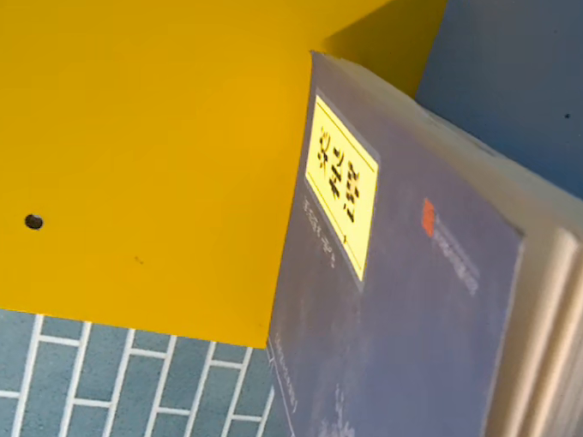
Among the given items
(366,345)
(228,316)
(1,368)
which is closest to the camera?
(366,345)

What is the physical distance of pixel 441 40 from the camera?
9.46 inches

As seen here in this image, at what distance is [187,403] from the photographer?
686 millimetres

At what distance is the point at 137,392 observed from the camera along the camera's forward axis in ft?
2.204

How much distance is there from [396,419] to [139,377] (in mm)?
593

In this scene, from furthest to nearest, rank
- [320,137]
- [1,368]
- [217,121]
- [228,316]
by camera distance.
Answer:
[1,368] > [228,316] > [217,121] > [320,137]

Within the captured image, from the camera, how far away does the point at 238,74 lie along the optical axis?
240 millimetres

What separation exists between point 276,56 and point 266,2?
0.060 feet

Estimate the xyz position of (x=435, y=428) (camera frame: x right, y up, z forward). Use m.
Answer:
(0.025, -0.034, 0.096)

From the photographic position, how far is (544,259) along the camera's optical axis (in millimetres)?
75

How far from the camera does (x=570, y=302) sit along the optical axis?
0.075 metres

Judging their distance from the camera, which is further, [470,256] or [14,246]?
[14,246]

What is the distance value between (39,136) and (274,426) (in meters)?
0.551

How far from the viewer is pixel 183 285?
0.870 feet

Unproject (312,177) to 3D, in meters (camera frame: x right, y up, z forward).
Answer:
(0.010, 0.013, 0.219)

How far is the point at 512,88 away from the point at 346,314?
0.087m

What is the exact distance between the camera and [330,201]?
19.1 cm

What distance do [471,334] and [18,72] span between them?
0.196m

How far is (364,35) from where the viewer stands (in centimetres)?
24.2

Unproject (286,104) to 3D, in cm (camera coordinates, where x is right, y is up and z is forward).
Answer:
(0.1, 4.2, 24.7)

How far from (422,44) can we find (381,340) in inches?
6.15

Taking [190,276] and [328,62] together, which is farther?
[190,276]

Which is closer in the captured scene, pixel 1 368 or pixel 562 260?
pixel 562 260
